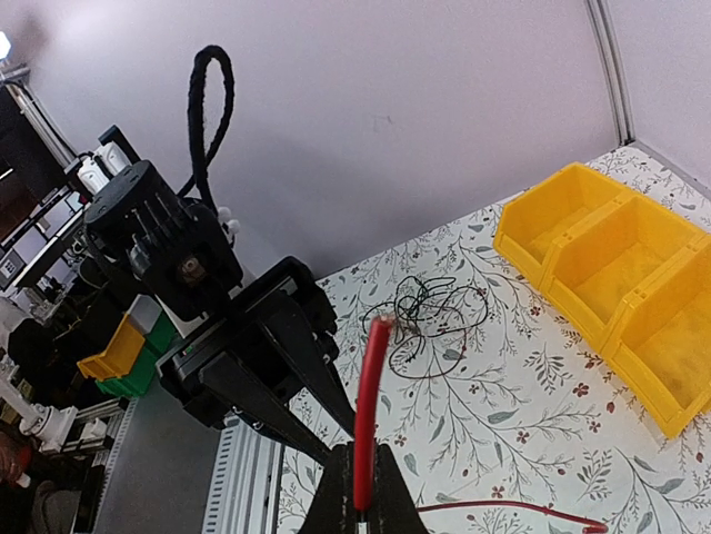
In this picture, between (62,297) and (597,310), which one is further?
(62,297)

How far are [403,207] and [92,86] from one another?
666 mm

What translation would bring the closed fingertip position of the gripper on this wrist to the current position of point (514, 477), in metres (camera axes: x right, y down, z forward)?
(0.152, 0.154, 0.214)

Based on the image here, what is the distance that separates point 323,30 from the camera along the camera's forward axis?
52.9cm

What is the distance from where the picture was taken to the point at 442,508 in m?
0.32

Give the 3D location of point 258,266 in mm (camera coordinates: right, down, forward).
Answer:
(-216, 3, 810)

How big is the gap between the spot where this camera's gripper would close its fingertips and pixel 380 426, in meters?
0.37

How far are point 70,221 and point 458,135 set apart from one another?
0.92 metres

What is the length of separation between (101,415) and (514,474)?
96.0 cm

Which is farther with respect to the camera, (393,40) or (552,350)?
(393,40)

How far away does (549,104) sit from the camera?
0.59m

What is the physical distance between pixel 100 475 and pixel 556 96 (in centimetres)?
119.8

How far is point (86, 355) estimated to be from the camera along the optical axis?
2.168 ft

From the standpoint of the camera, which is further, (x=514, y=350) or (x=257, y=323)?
(x=514, y=350)

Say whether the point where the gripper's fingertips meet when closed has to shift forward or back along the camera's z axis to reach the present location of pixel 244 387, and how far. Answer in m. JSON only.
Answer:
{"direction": "forward", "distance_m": 0.069}

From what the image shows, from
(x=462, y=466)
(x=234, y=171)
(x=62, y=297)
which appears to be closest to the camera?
(x=462, y=466)

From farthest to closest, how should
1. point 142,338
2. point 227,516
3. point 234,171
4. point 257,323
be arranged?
1. point 142,338
2. point 234,171
3. point 227,516
4. point 257,323

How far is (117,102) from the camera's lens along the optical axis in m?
0.58

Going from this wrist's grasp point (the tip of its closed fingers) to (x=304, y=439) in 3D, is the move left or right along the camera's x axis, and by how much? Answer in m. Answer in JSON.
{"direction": "left", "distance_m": 0.025}

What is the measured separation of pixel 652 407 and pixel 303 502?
39.4 centimetres

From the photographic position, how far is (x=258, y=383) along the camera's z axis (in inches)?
6.44

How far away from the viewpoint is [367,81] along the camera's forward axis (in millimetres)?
583

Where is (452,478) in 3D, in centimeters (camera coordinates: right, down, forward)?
(9.8, 21.9, 33.9)

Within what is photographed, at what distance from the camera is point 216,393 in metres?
0.16

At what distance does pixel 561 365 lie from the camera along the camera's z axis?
0.37m

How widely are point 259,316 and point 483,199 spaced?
0.63 m

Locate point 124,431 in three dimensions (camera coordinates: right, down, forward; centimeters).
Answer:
(-52.3, 37.4, 68.7)
